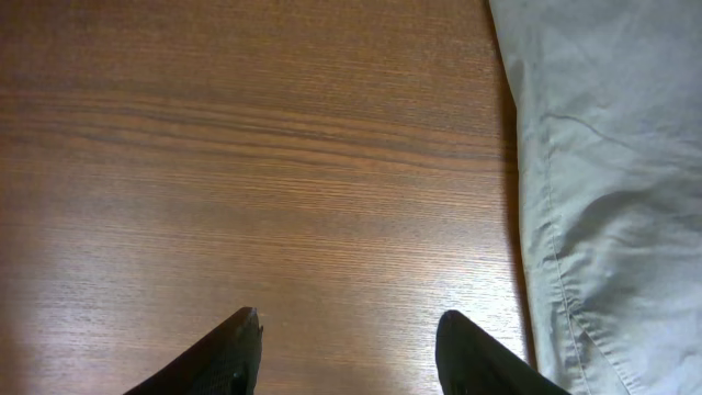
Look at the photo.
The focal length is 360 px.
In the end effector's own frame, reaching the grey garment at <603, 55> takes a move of 19 cm to the right, 6 cm up and 21 cm forward.
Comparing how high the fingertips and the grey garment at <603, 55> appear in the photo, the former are lower.
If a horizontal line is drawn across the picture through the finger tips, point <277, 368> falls below it.
